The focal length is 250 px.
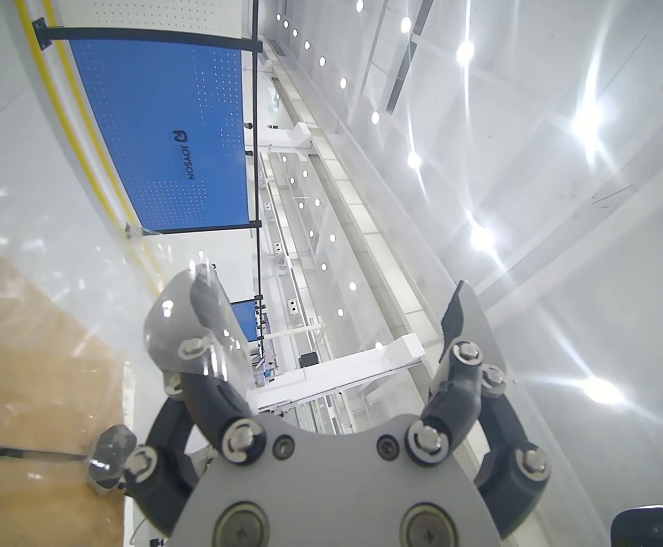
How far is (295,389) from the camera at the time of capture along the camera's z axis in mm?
4767

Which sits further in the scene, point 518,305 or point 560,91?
point 518,305

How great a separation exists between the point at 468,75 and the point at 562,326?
4014 millimetres

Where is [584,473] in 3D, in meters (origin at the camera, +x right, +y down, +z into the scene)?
(3.525, 2.879, 3.089)

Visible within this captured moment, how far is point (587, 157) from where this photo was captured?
8.954 feet

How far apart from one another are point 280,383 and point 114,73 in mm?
4809

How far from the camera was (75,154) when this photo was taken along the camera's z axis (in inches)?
55.88

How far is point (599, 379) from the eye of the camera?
2.916 meters

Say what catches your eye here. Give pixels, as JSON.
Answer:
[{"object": "box", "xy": [47, 363]}]

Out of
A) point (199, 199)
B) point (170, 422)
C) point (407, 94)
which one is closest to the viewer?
point (170, 422)

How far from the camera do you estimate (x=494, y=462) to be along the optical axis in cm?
6.7

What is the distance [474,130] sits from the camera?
3.838 metres

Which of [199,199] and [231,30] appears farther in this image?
[199,199]

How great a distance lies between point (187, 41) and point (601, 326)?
482.8 centimetres

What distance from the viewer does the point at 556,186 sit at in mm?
3068

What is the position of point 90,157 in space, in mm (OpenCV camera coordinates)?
(-1665, -779, 1546)

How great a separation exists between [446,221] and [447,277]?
108.0 centimetres

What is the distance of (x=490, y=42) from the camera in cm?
335.2
